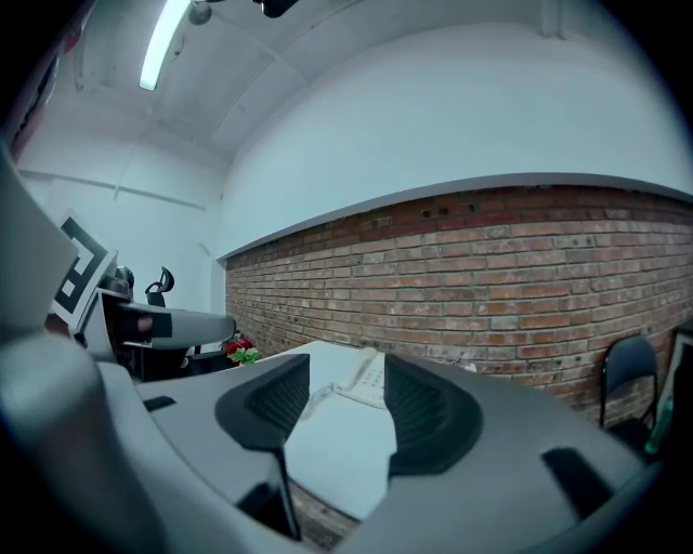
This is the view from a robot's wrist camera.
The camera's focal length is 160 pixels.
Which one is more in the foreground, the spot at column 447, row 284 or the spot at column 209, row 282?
The nearer one is the spot at column 447, row 284.
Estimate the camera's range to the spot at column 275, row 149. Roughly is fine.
It's roughly 1129 millimetres from the lens.
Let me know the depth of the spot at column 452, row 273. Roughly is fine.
The spot at column 452, row 273 sits about 572 millimetres away.
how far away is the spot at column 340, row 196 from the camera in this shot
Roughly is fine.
Close to 713 millimetres.
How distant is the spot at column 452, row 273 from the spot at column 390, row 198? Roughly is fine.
They're about 387 millimetres apart.
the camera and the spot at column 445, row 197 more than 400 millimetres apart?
yes
